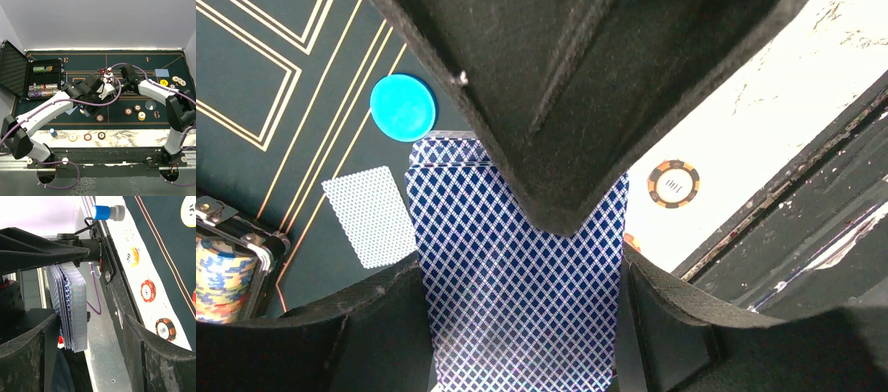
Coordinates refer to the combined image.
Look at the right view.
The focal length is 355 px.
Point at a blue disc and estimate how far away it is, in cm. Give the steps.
Position in the image: (403, 107)
Endpoints: (374, 123), (431, 91)
Span in pixels = sqrt((431 - 374)^2 + (123 - 91)^2) = 65 px
Actual span ≈ 5.1 cm
Distance from the camera = focal length * actual span / span in pixels = 355 * 5.1 / 65 = 27.9 cm
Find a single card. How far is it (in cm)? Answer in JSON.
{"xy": [369, 214], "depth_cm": 30.7}
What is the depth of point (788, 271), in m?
0.313
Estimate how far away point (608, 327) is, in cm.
12.1
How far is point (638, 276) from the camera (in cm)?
10.0
